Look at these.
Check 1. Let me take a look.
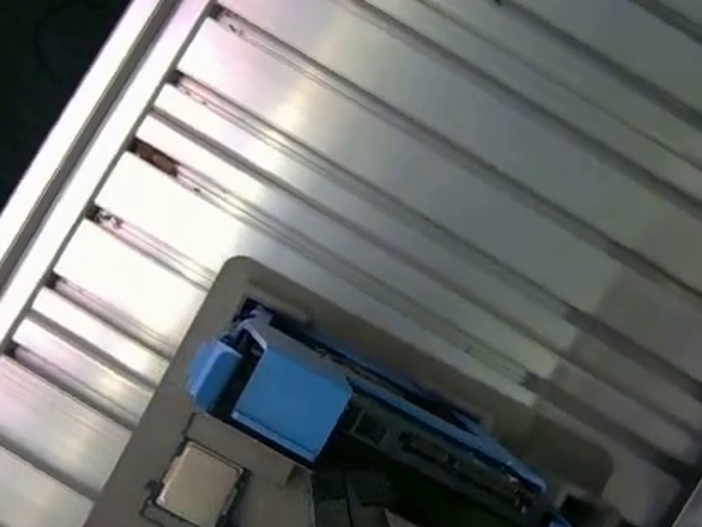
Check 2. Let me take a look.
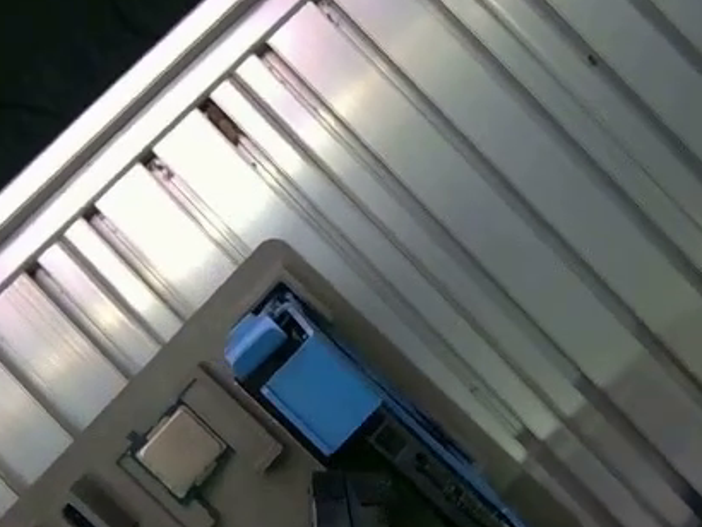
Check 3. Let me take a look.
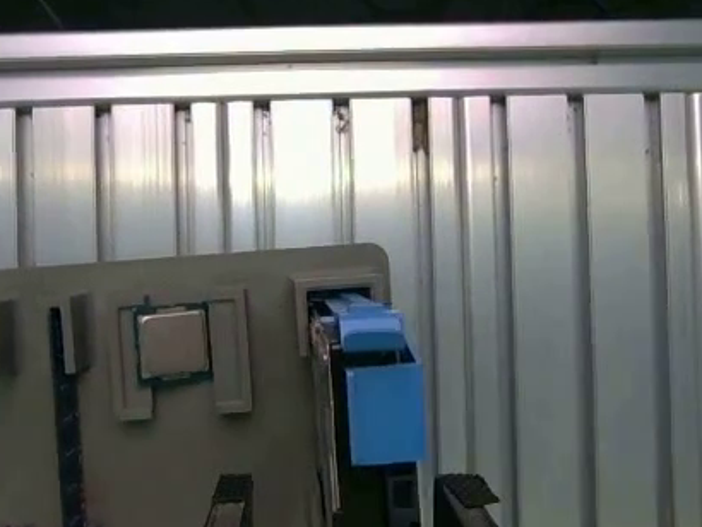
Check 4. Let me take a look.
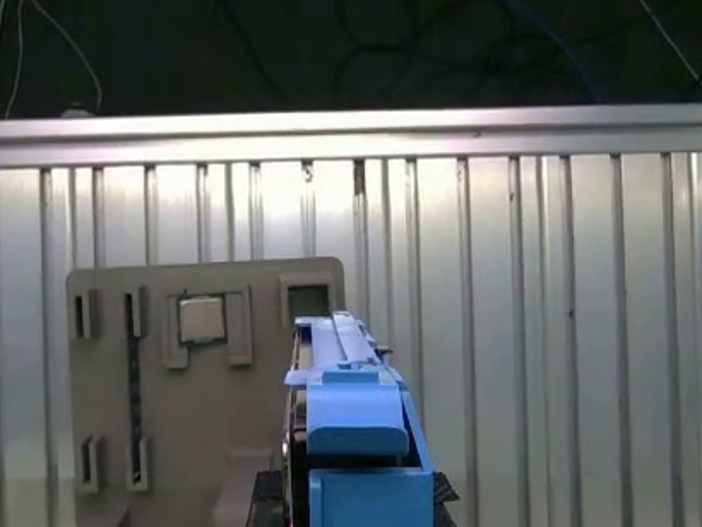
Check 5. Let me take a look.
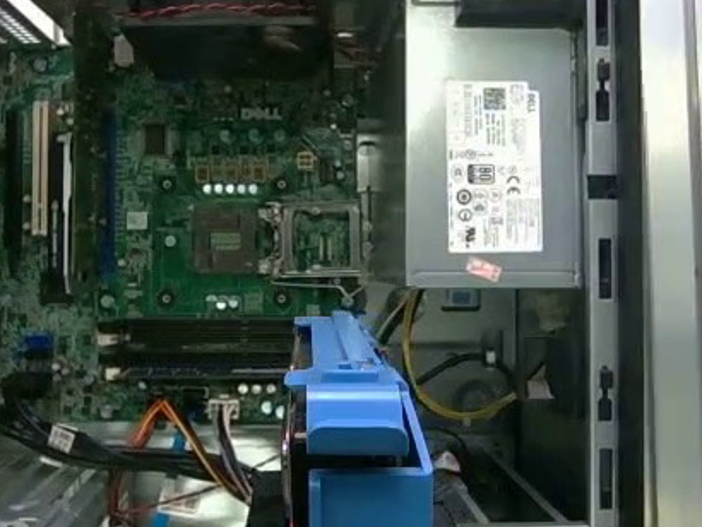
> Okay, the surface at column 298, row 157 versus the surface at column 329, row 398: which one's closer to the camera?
The surface at column 329, row 398
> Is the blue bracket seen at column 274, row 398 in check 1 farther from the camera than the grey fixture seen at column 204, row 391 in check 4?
No
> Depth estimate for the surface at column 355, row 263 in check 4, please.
525 mm
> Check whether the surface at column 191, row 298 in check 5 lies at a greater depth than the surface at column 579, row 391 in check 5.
Yes
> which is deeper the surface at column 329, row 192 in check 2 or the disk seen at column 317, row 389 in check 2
The surface at column 329, row 192 in check 2
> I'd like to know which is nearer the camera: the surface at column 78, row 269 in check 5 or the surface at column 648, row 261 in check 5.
The surface at column 78, row 269 in check 5
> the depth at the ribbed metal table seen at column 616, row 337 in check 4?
543 mm
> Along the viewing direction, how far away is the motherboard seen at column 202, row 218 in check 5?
435 mm
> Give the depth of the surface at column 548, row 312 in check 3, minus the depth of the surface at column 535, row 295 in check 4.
-184 mm
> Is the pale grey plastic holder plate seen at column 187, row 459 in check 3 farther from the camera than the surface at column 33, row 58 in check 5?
No
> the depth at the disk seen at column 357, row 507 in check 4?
115 mm
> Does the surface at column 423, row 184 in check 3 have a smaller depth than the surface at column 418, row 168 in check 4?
Yes
